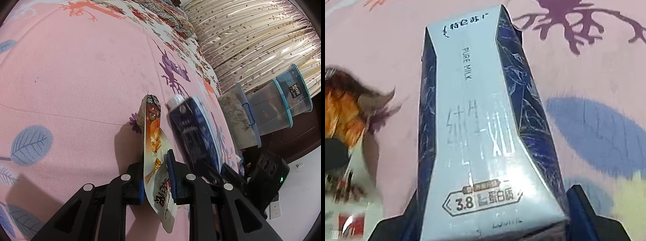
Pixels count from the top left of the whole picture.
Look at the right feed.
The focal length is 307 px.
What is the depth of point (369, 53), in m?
0.281
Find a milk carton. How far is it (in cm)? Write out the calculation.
Pixel: (484, 130)
Opposite edges: (418, 139), (552, 137)
Size in the image = sqrt((552 - 418)**2 + (139 - 137)**2) = 134 px
True size ~ 4.8 cm
Depth = focal length * true size / size in the image = 307 * 4.8 / 134 = 11.0 cm
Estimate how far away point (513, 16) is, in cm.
25.4
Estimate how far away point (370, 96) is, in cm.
19.0
